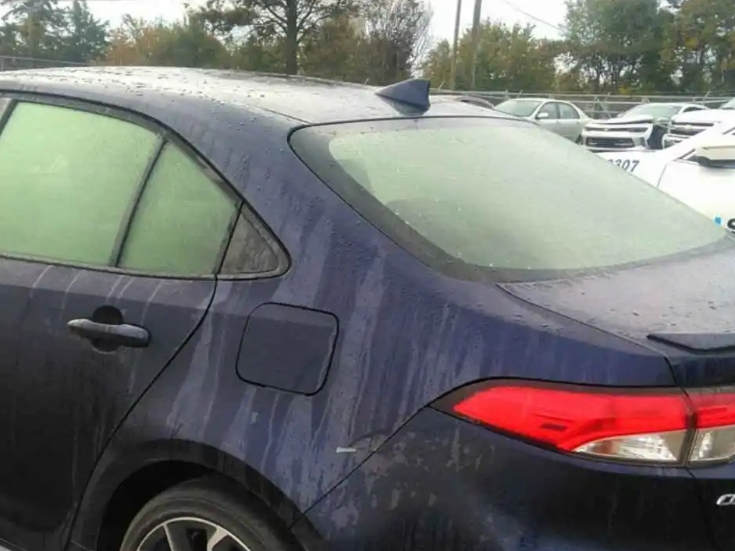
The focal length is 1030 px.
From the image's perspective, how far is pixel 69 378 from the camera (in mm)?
2496

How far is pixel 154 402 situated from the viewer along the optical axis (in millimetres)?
2330

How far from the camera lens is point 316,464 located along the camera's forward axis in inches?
81.4

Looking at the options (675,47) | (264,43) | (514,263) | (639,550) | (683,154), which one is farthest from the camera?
(675,47)

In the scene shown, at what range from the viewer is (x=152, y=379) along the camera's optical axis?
235 centimetres

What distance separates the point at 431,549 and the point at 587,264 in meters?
0.78

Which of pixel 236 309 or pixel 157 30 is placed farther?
pixel 157 30

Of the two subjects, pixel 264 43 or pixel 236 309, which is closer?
pixel 236 309

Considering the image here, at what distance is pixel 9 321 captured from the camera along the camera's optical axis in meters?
2.62

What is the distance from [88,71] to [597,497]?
2.03 meters

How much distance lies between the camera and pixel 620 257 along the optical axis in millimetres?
2479

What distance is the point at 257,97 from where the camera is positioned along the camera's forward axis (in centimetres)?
271

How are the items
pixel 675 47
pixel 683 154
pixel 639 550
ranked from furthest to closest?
pixel 675 47 → pixel 683 154 → pixel 639 550

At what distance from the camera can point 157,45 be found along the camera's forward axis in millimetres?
44104

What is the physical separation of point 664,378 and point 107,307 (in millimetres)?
1296

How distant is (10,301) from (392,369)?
1158 millimetres

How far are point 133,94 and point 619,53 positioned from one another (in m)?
68.2

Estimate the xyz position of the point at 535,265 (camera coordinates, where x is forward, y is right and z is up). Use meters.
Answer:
(2.27, 0.36, 0.02)

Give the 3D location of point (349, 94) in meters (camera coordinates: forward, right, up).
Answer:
(3.01, -0.06, 0.51)

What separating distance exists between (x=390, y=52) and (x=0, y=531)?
43.1 meters

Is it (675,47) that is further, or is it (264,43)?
(675,47)

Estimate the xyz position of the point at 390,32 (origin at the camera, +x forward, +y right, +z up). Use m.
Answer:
(44.67, 0.88, 10.10)

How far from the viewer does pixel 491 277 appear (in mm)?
2147
